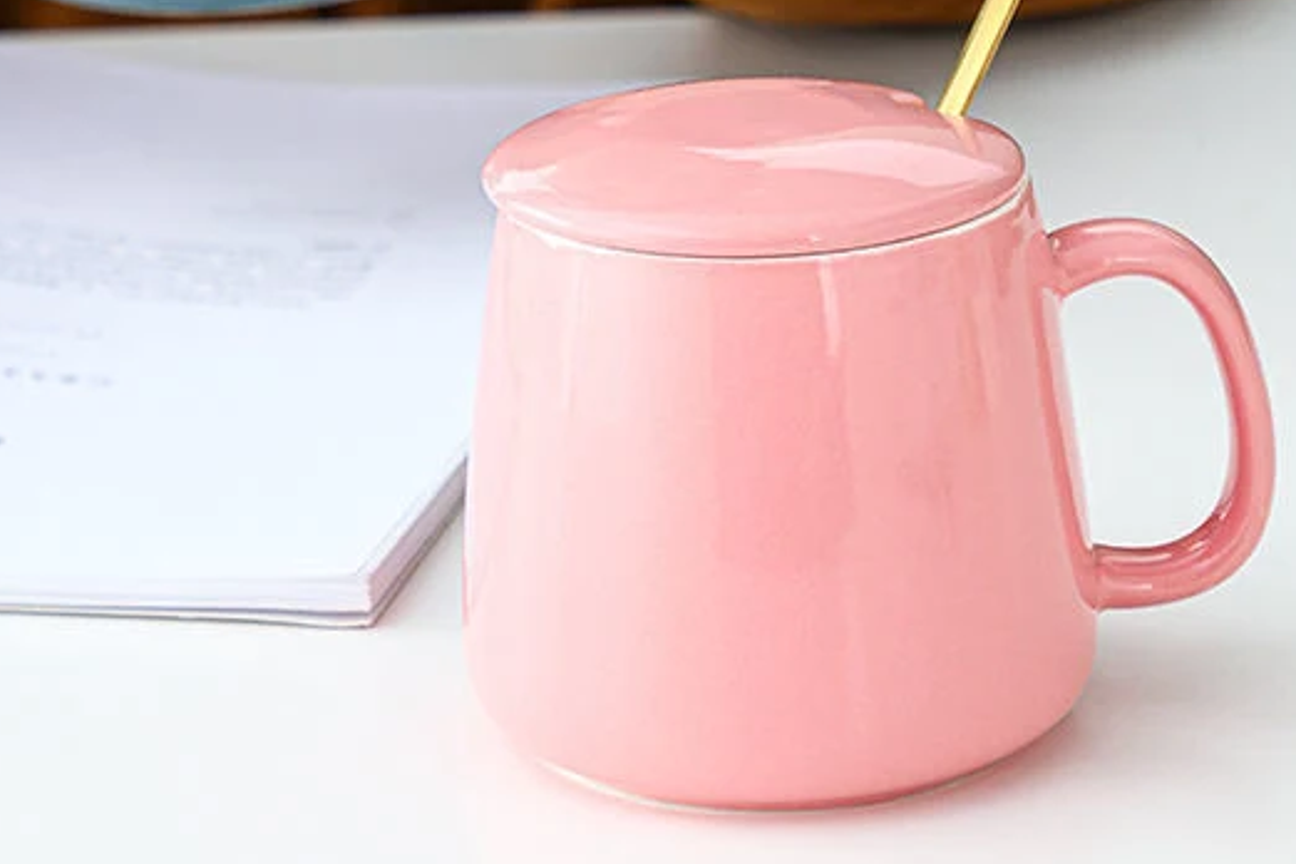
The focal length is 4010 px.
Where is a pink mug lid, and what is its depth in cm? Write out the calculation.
Position in the image: (751, 170)
Edge pixels: (482, 175), (1024, 165)
Apparent size = sqrt((1024 - 482)**2 + (175 - 165)**2) = 542 px
Actual size ~ 8.3 cm
Distance = focal length * actual size / apparent size = 4010 * 8.3 / 542 = 61.4 cm
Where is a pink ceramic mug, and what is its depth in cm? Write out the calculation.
Position in the image: (803, 445)
Edge pixels: (698, 88), (892, 788)
Apparent size = sqrt((892 - 698)**2 + (788 - 88)**2) = 726 px
Actual size ~ 11.1 cm
Distance = focal length * actual size / apparent size = 4010 * 11.1 / 726 = 61.3 cm
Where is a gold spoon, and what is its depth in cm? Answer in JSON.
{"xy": [986, 36], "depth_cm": 64.9}
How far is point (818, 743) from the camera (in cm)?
61.6
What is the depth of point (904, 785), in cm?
62.3
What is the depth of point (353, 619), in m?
0.70
